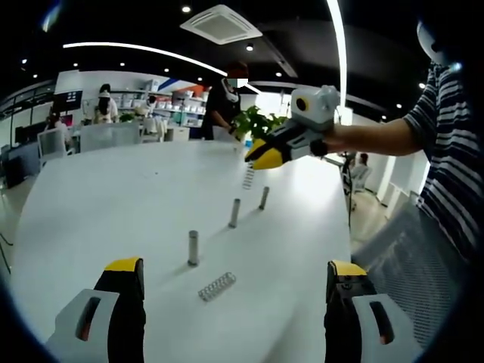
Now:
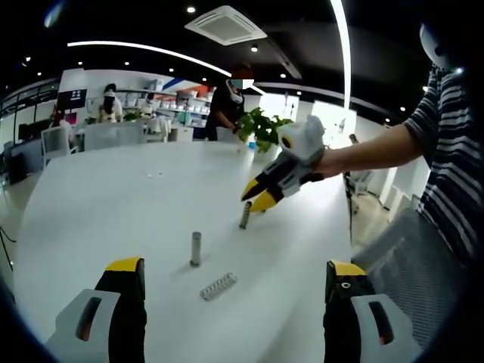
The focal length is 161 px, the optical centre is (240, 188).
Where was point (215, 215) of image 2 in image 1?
[213, 214]
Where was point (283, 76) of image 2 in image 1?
[278, 74]
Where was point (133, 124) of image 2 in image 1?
[129, 125]
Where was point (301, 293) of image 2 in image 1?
[301, 291]
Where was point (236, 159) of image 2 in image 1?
[232, 158]
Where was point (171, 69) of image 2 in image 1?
[166, 70]
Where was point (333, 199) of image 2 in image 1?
[331, 196]
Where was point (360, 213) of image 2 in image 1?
[358, 210]
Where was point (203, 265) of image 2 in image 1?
[200, 265]
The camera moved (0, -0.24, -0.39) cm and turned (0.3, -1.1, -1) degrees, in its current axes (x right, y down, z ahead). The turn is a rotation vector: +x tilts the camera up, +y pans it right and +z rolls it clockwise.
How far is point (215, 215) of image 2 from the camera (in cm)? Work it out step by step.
Match in image 1: (213, 214)
Lens distortion: small
Corrected for the turn = (213, 214) rotated by (-0.3, 1.1, 1) degrees = (216, 214)
Disparity in x = 216 - 215 = 1 px, too small to triangulate
Estimated depth: about 34.0 cm
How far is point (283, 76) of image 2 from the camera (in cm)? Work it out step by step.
Match in image 1: (278, 74)
Lens distortion: too large to triangulate
Estimated depth: about 417.0 cm
